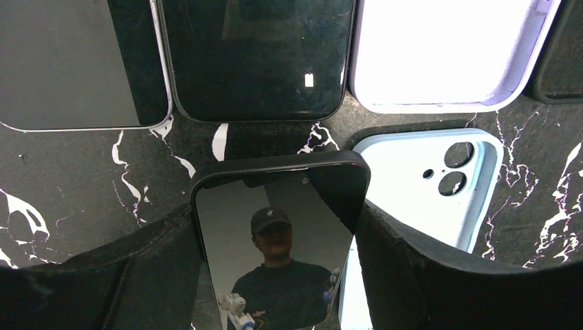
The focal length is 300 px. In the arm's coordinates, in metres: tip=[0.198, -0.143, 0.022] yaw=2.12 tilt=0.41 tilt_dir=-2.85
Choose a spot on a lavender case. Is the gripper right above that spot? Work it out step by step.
Lavender case: pixel (447, 55)
Going straight down, the gripper lands at: (281, 203)
Gap right in the picture ≈ 0.070 m
Gap up in the picture ≈ 0.070 m
Picture right, in the arm's axes = (cos(yaw), sin(yaw)) = (cos(2.12), sin(2.12)) = (-0.522, 0.853)
Picture up, in the arm's axes = (-sin(yaw), cos(yaw)) = (-0.853, -0.522)
Move = gap right × picture right + gap up × picture up = 0.070 × (-0.522, 0.853) + 0.070 × (-0.853, -0.522) = (-0.096, 0.023) m
New position = tip + move = (0.198, -0.143) + (-0.096, 0.023) = (0.102, -0.120) m
Distance to move = √((-0.096)² + 0.023²) = 0.099 m
Lined up (within 0.02 m)? 0.099 ≥ 0.02, so no
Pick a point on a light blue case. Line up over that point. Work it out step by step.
Light blue case: pixel (426, 192)
Going straight down, the gripper lands at: (281, 203)
Gap right in the picture ≈ 0.080 m
Gap up in the picture ≈ -0.002 m
Picture right, in the arm's axes = (cos(yaw), sin(yaw)) = (cos(2.12), sin(2.12)) = (-0.522, 0.853)
Picture up, in the arm's axes = (-sin(yaw), cos(yaw)) = (-0.853, -0.522)
Move = gap right × picture right + gap up × picture up = 0.080 × (-0.522, 0.853) + (-0.002) × (-0.853, -0.522) = (-0.040, 0.069) m
New position = tip + move = (0.198, -0.143) + (-0.040, 0.069) = (0.158, -0.074) m
Distance to move = √((-0.040)² + 0.069²) = 0.080 m
Lined up to begin with (within 0.02 m)? 0.080 ≥ 0.02, so no
